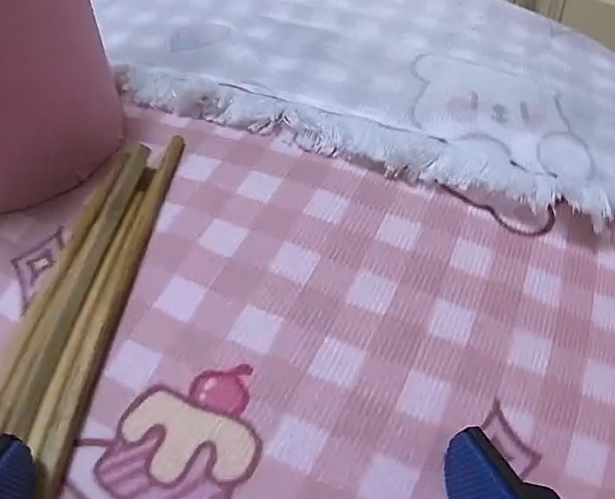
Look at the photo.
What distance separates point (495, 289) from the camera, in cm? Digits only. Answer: 14.9
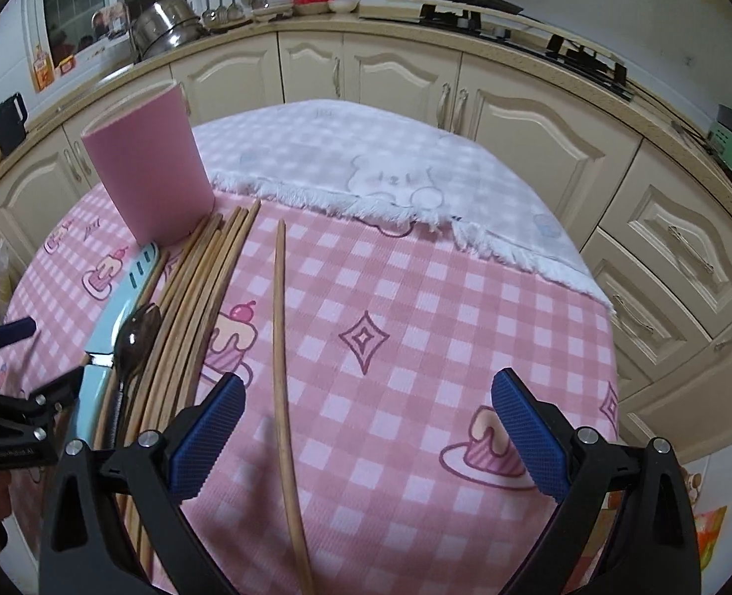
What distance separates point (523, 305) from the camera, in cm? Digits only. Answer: 17.3
